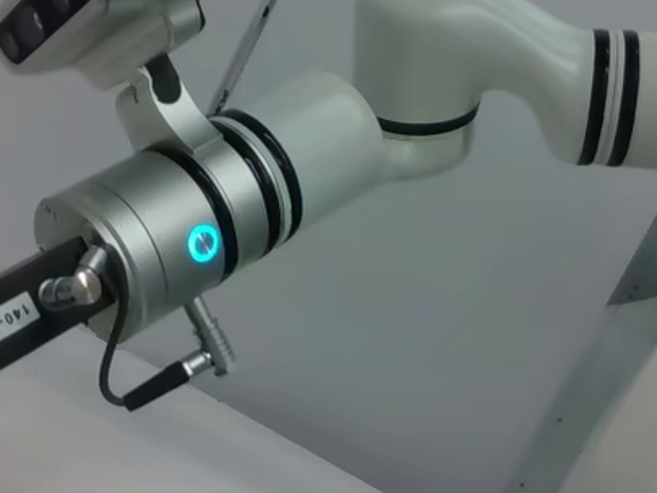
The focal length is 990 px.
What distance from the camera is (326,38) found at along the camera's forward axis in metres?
0.823

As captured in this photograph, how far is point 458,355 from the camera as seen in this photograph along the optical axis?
33.69 inches

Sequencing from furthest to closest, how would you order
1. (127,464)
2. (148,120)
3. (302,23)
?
(302,23) > (127,464) > (148,120)

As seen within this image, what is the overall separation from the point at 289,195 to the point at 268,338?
44.3 centimetres

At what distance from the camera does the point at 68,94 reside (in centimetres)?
83.3

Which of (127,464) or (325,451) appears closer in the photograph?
(127,464)

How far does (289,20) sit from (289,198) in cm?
43.5

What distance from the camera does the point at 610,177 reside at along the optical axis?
2.744ft

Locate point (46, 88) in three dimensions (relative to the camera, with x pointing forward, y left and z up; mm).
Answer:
(833, 242, 136)

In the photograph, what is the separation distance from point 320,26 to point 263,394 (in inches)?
12.55

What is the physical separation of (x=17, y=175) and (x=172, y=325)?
187mm

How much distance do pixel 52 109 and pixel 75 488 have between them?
39.1 centimetres

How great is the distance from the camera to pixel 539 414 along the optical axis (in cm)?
86.4

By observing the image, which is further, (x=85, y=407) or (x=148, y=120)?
(x=85, y=407)

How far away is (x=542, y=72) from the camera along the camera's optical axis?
1.492ft

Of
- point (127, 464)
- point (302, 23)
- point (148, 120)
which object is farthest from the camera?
point (302, 23)

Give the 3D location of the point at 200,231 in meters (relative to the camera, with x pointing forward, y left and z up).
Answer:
(0.392, 0.051, 0.006)

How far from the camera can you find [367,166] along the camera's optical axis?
0.449 metres

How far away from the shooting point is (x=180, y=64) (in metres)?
0.827

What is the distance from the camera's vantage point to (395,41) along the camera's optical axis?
443mm

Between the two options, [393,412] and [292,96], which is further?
[393,412]

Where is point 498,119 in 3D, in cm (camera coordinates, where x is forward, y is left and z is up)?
(83.2, -14.1, 10.6)

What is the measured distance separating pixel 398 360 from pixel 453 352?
47mm
